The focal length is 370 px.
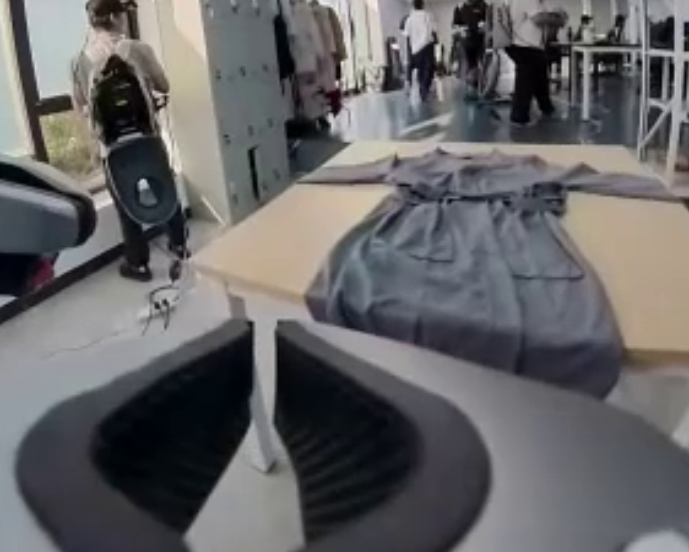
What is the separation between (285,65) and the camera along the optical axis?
314.8 centimetres

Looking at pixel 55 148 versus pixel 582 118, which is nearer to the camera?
pixel 55 148

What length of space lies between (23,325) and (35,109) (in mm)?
1282

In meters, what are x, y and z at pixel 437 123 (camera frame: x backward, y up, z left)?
(-3.759, 1.549, -1.049)

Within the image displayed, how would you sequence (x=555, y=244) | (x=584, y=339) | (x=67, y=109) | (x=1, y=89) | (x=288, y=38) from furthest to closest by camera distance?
(x=288, y=38)
(x=67, y=109)
(x=1, y=89)
(x=555, y=244)
(x=584, y=339)

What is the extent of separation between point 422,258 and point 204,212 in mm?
2311

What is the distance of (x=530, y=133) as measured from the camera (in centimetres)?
319.3

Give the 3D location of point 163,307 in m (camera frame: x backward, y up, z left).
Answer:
(-1.809, -0.205, 0.906)

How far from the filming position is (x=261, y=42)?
2.406 meters

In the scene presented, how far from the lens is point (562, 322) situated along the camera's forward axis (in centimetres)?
52.3

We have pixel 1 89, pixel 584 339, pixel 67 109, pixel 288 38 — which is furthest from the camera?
pixel 288 38

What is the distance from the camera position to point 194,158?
240.2cm

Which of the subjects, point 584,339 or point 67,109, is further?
point 67,109

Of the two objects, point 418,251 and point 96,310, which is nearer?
point 418,251

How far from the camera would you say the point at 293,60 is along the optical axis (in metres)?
3.159

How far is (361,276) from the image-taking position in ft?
2.078

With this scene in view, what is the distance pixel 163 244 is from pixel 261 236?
1.867 m

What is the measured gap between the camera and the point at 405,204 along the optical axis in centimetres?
86.9

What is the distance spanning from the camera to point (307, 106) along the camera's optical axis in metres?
3.707

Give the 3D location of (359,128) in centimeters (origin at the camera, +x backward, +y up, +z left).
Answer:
(-382.9, 155.9, -20.1)

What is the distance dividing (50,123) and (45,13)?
0.738 meters

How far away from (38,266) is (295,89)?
385.8 cm

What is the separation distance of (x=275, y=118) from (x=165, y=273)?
1578 millimetres
